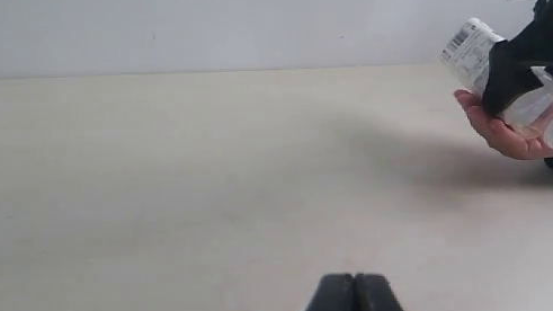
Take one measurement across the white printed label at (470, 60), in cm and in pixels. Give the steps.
True span ≈ 5.5 cm
Edges: (457, 77), (494, 32)
Apparent span = sqrt((494 - 457)^2 + (77 - 32)^2) = 58 px
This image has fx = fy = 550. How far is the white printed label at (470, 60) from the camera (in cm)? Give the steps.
Depth = focal length * true span / apparent span = 550 * 5.5 / 58 = 52.2 cm
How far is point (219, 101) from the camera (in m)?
0.621
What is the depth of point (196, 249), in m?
0.414
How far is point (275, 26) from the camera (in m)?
0.694
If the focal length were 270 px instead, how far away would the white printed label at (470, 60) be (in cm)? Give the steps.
Depth = focal length * true span / apparent span = 270 * 5.5 / 58 = 25.6 cm
